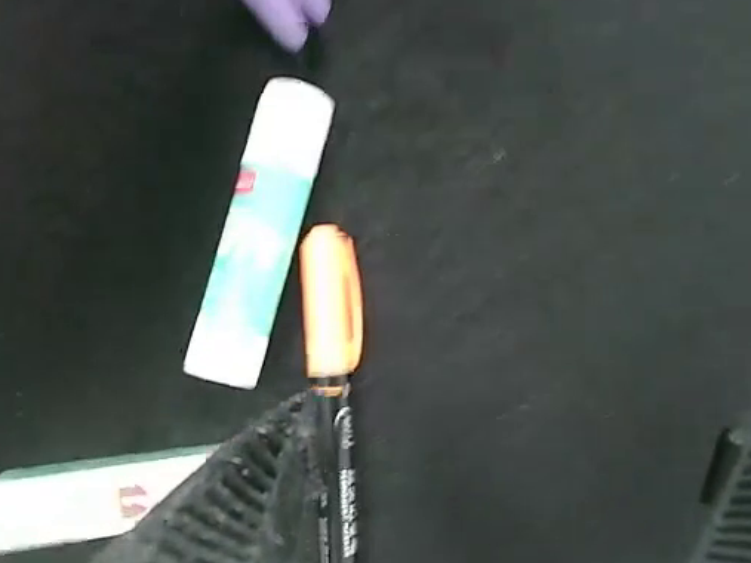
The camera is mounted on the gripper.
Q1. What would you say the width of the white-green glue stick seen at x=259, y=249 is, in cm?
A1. That'd be about 2.0 cm.

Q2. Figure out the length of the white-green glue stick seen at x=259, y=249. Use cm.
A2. 8.7 cm, roughly.

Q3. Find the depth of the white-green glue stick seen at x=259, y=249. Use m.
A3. 0.182 m, roughly.

